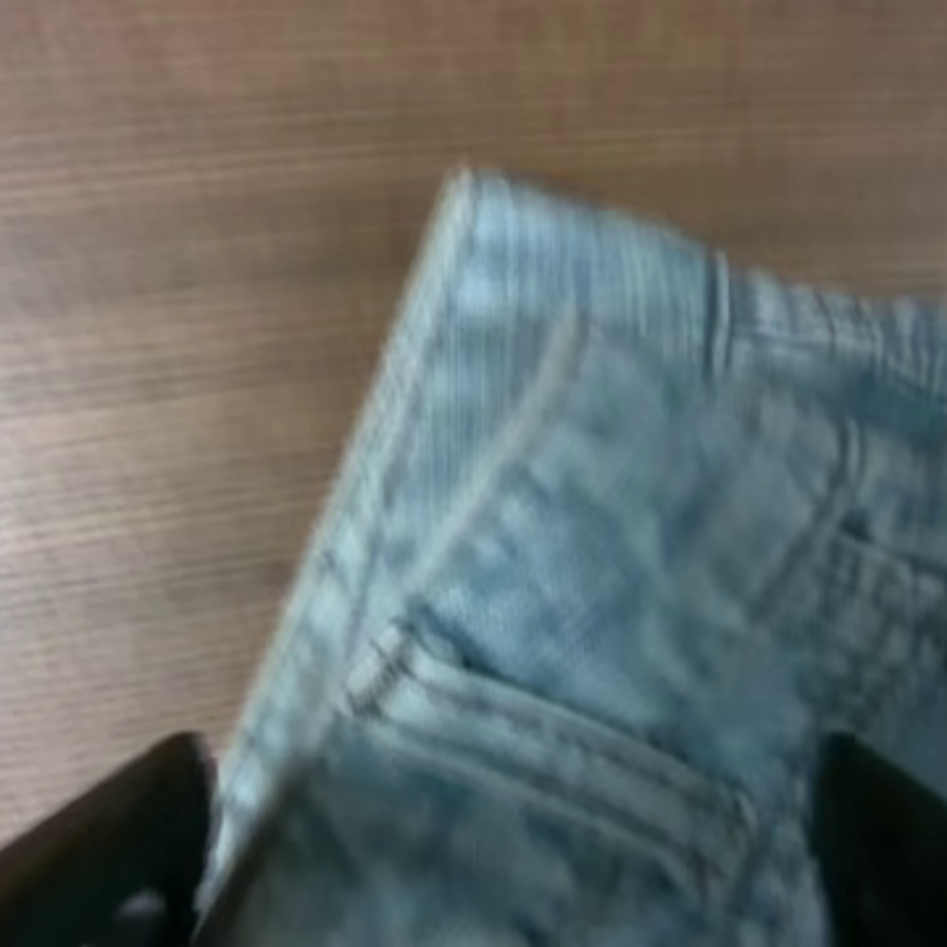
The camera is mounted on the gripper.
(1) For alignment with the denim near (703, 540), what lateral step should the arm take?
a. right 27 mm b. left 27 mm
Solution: a
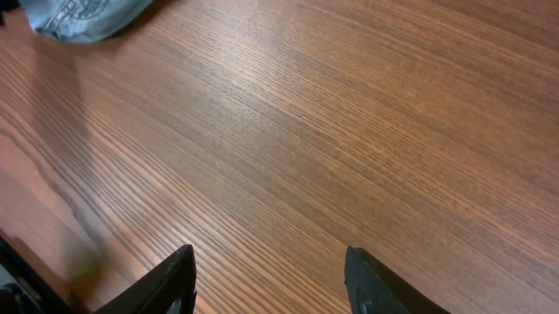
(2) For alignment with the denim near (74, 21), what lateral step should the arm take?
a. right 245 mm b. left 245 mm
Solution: b
